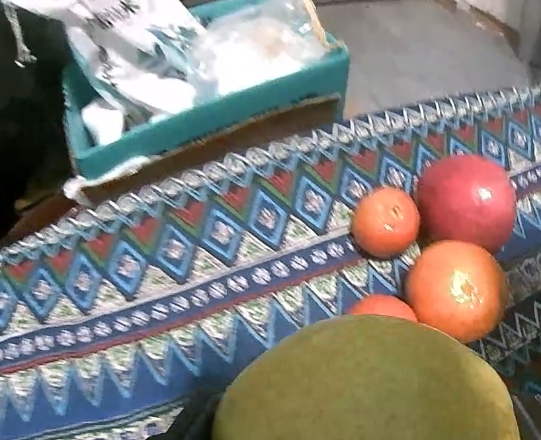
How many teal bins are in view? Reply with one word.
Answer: One
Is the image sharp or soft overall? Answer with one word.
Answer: Soft
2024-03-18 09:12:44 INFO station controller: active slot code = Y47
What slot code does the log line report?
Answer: The slot code is Y47.
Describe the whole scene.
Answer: Several round red and orange fruits or vegetables sit on a patterned blue cloth, with a large green rounded object in front of them at the bottom of the view. Behind the cloth is a teal container holding crumpled plastic bags or packaging.
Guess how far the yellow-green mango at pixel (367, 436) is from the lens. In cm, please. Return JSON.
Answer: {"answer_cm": 7.4}
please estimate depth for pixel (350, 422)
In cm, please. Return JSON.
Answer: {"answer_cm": 7.6}
